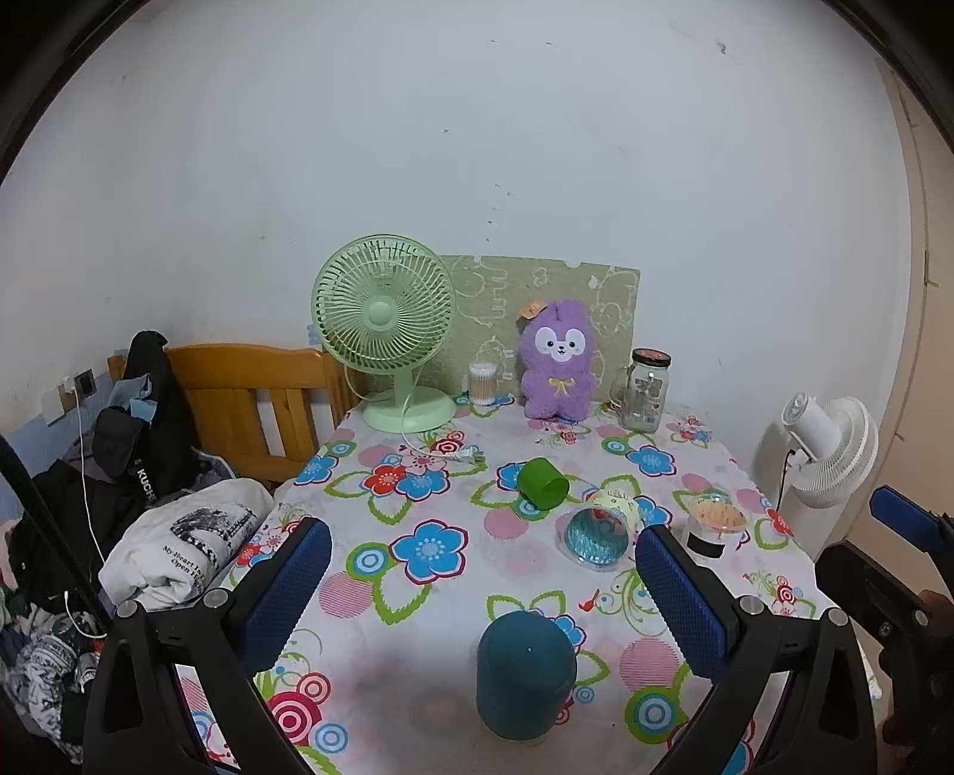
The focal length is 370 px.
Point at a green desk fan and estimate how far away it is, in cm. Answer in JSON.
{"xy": [385, 334], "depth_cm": 50.4}
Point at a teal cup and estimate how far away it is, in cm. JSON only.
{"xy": [525, 674], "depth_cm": 15.6}
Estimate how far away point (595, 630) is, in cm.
28.1
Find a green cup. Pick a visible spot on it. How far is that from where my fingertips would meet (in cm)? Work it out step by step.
Where the fingertips would meet: at (480, 511), depth ≈ 13.1 cm
Green cup: at (543, 483), depth ≈ 42.3 cm
Ahead = object depth − fingertip depth = 42.3 − 13.1 = 29.2 cm
Right of the fingertips ≈ 7.3 cm
Down from the fingertips ≈ 4.5 cm
Total distance = √(ahead² + right² + down²) = √(29.2² + 7.3² + 4.5²) = 30.4 cm
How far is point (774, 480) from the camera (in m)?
0.80
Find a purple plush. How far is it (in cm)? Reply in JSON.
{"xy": [558, 358], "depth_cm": 62.9}
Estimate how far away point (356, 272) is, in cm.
46.8
